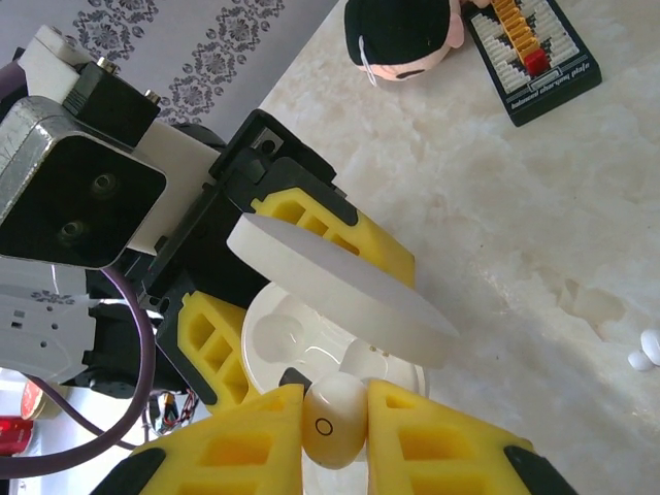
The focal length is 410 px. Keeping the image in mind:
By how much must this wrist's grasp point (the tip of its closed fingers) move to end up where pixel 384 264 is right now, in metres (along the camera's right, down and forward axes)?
(0.015, -0.032, 0.028)

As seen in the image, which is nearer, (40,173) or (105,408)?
(40,173)

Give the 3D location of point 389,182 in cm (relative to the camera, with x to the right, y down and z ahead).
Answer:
(6.0, -7.0, 41.0)

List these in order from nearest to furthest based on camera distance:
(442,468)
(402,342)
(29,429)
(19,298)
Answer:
(442,468) → (402,342) → (19,298) → (29,429)

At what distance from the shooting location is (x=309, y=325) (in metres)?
0.116

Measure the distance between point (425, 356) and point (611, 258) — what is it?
248 millimetres

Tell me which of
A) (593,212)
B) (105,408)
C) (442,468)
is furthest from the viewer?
(105,408)

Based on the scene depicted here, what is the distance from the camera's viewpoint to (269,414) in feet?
0.247

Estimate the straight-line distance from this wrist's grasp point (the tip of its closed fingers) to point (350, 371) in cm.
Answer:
1.7

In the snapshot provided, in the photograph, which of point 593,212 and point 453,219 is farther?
point 453,219

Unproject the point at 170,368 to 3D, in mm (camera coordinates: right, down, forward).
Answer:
(-183, 134, 463)

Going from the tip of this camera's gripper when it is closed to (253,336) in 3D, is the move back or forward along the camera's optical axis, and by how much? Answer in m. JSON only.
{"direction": "forward", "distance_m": 0.029}

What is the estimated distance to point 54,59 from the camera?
0.404 ft

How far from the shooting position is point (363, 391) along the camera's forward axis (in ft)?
0.285

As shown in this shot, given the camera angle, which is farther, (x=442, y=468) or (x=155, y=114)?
(x=155, y=114)

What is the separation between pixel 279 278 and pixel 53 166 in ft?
0.232

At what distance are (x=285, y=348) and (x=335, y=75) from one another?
0.480m

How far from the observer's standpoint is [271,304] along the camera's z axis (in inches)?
4.79

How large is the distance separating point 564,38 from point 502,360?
0.257 metres

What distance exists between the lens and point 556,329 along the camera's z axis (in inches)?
10.82

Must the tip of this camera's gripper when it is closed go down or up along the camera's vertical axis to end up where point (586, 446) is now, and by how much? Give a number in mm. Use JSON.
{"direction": "down", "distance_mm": 83}

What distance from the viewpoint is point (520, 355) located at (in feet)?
0.931

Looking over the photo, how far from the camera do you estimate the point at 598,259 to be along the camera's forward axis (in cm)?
27.2

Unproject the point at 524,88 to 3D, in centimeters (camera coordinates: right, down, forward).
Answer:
(15.8, -13.3, 32.7)

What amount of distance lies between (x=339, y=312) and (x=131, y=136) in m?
0.095

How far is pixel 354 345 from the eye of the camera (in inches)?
4.31

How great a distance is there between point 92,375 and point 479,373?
0.380m
